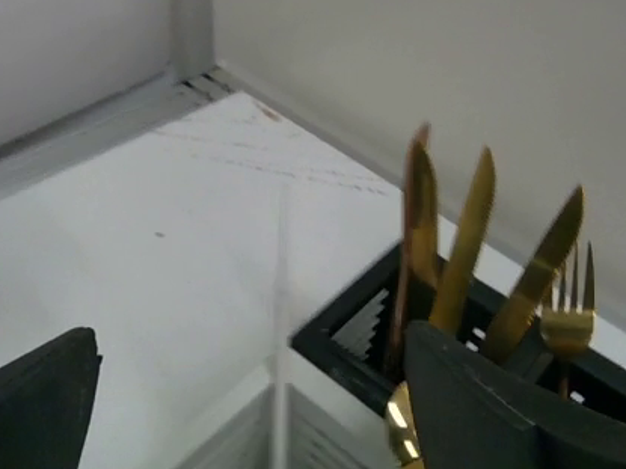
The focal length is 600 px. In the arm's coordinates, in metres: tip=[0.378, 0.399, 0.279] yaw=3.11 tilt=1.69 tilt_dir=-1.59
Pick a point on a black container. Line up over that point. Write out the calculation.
Black container: pixel (344, 340)
Where the gripper would land: below the image
Offset right in the image ≈ 0.054 m
Offset up in the image ≈ 0.105 m
Image right, in the arm's axes = (cos(yaw), sin(yaw)) = (cos(3.11), sin(3.11)) = (-1.000, 0.032)
Image up, in the arm's axes = (-sin(yaw), cos(yaw)) = (-0.032, -1.000)
Move = offset right · image right + offset up · image up = 0.054 · (-1.000, 0.032) + 0.105 · (-0.032, -1.000) = (-0.057, -0.103) m
Goal = tip + move = (0.378, 0.399) + (-0.057, -0.103) = (0.321, 0.296) m
Length of the move = √((-0.057)² + (-0.103)²) = 0.118 m
Lined up before the move (within 0.02 m)? 0.118 ≥ 0.02, so no
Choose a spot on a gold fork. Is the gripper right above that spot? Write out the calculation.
Gold fork: pixel (564, 323)
Where the gripper would land: below the image
Offset right in the image ≈ 0.155 m
Offset up in the image ≈ 0.094 m
Image right, in the arm's axes = (cos(yaw), sin(yaw)) = (cos(3.11), sin(3.11)) = (-1.000, 0.032)
Image up, in the arm's axes = (-sin(yaw), cos(yaw)) = (-0.032, -1.000)
Move = offset right · image right + offset up · image up = 0.155 · (-1.000, 0.032) + 0.094 · (-0.032, -1.000) = (-0.158, -0.089) m
Goal = tip + move = (0.378, 0.399) + (-0.158, -0.089) = (0.220, 0.310) m
Length of the move = √((-0.158)² + (-0.089)²) = 0.181 m
Lined up (within 0.02 m)? 0.181 ≥ 0.02, so no
